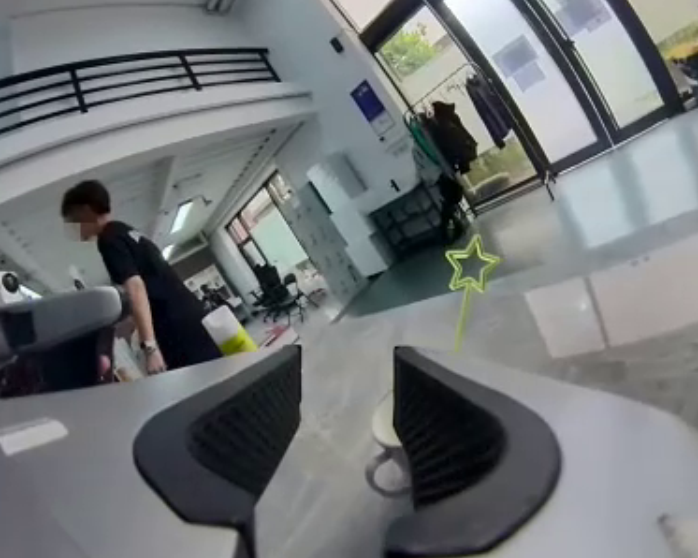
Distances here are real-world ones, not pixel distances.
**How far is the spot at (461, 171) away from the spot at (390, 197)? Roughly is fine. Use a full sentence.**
Between the spot at (461, 171) and the spot at (390, 197), the distance is 105cm.

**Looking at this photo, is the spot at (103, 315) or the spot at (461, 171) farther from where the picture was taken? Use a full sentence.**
Between the spot at (103, 315) and the spot at (461, 171), the greater distance from the camera belongs to the spot at (461, 171).

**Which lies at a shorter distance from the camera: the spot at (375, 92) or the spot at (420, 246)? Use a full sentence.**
Between the spot at (375, 92) and the spot at (420, 246), the lens is nearest to the spot at (375, 92).

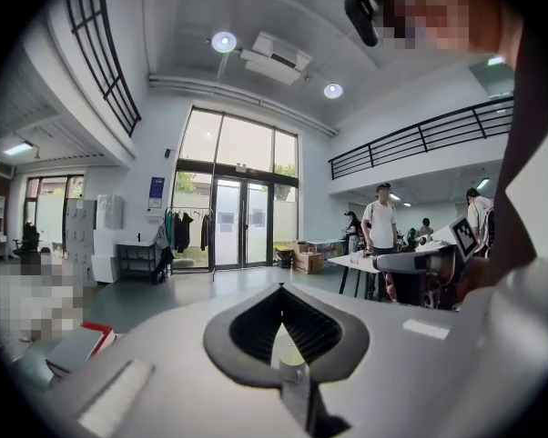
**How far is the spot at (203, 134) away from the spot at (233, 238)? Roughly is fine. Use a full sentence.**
Between the spot at (203, 134) and the spot at (233, 238), the distance is 294cm.

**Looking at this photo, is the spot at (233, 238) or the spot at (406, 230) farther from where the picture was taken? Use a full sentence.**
Between the spot at (233, 238) and the spot at (406, 230), the greater distance from the camera belongs to the spot at (406, 230).

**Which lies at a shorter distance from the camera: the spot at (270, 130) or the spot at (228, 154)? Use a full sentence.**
Between the spot at (270, 130) and the spot at (228, 154), the lens is nearest to the spot at (228, 154).

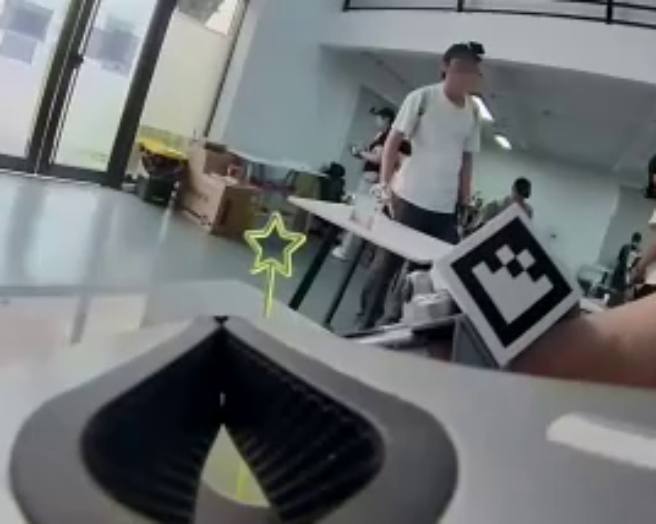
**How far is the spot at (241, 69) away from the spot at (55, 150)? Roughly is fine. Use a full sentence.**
Between the spot at (241, 69) and the spot at (55, 150), the distance is 207cm.

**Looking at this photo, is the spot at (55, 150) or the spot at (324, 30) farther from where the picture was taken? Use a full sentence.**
Between the spot at (55, 150) and the spot at (324, 30), the greater distance from the camera belongs to the spot at (324, 30).

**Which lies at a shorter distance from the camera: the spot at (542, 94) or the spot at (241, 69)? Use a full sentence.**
Between the spot at (542, 94) and the spot at (241, 69), the lens is nearest to the spot at (241, 69).

